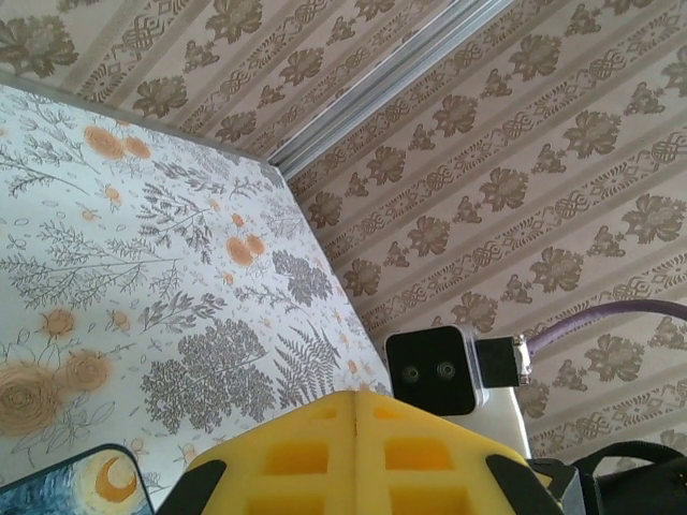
(1) Give me the depth of pixel (633, 422).
(A) 26.2 cm (B) 56.0 cm
Solution: B
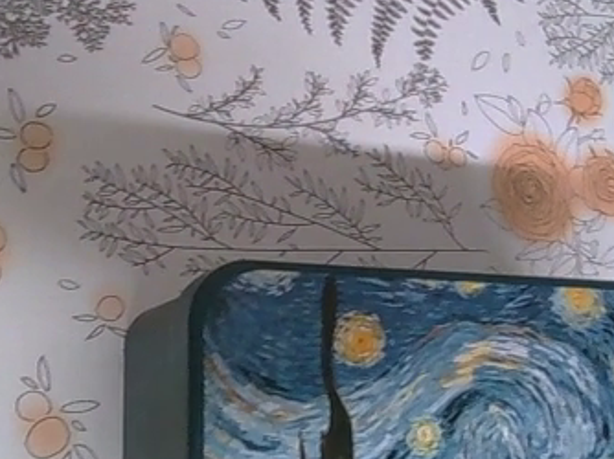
(2) Give me the depth of pixel (324, 404).
(A) 25.4 cm (B) 15.8 cm
Solution: B
